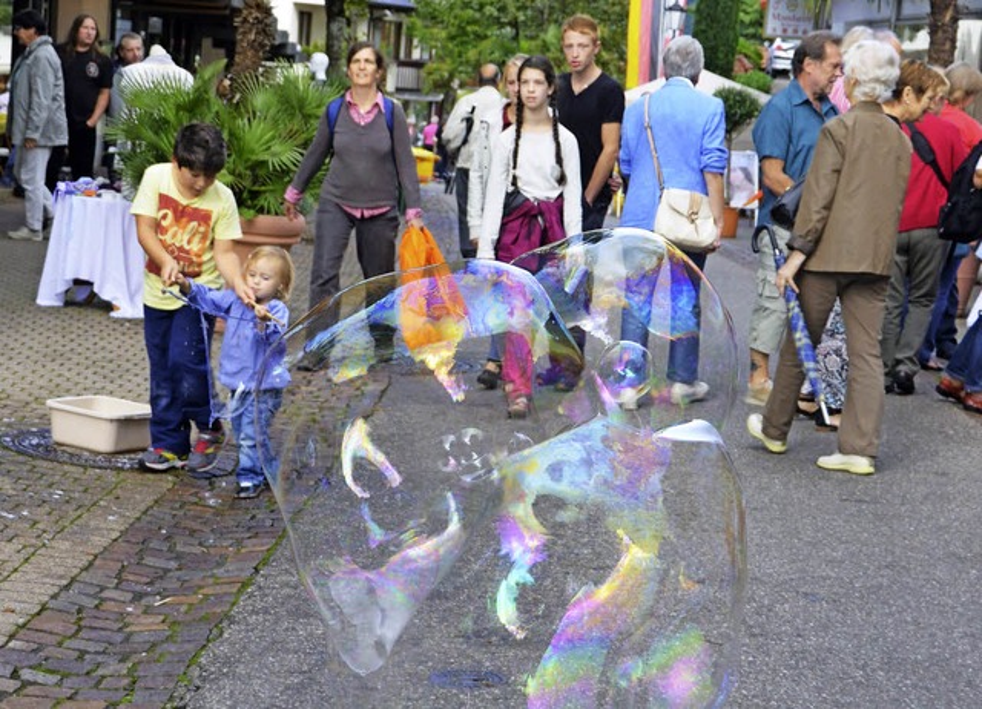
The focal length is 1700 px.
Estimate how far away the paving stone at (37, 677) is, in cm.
467.2
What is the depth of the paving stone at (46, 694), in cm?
455.5
